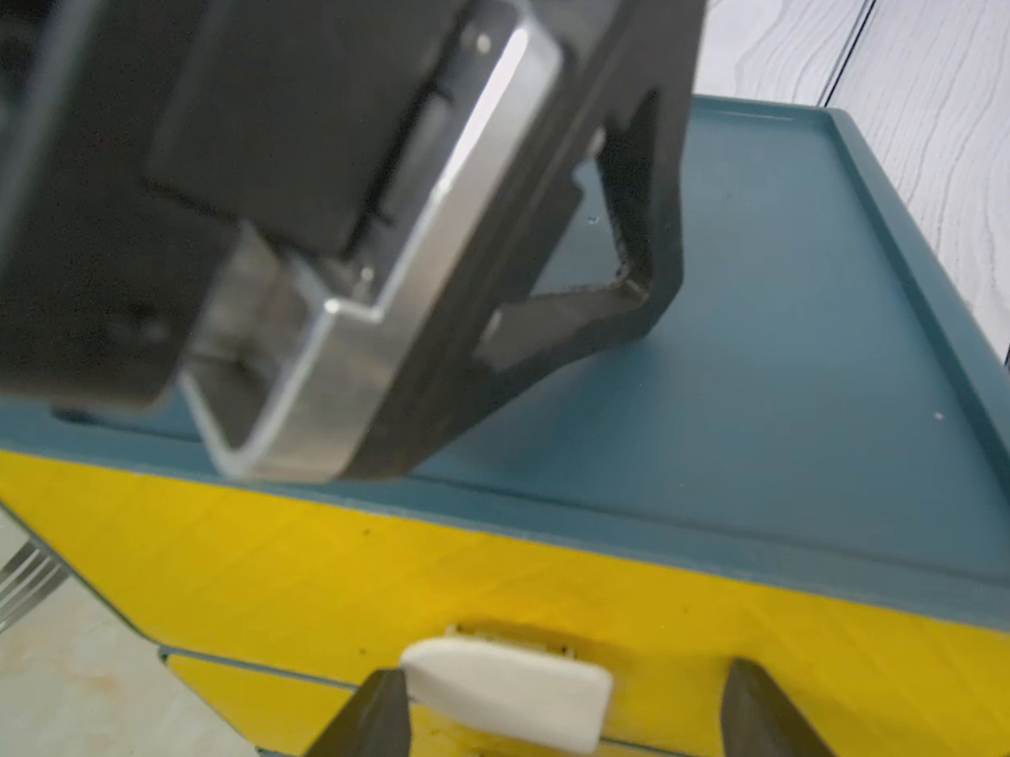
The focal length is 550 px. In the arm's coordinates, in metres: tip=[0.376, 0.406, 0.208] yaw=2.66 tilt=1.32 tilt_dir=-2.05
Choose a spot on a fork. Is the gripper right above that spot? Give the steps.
Fork: pixel (32, 574)
Where the gripper would land: (574, 678)
Error right in the picture: about -0.284 m
Error up in the picture: about 0.109 m
Picture right, in the arm's axes = (cos(yaw), sin(yaw)) = (cos(2.66), sin(2.66)) = (-0.886, 0.463)
Picture up, in the arm's axes = (-sin(yaw), cos(yaw)) = (-0.463, -0.886)
Move = error right * picture right + error up * picture up = -0.284 * (-0.886, 0.463) + 0.109 * (-0.463, -0.886) = (0.201, -0.228) m
New position = tip + move = (0.376, 0.406) + (0.201, -0.228) = (0.577, 0.178) m
Distance to move = sqrt(0.201^2 + (-0.228)^2) = 0.304 m
Lined up (within 0.02 m)? 0.304 >= 0.02, so no
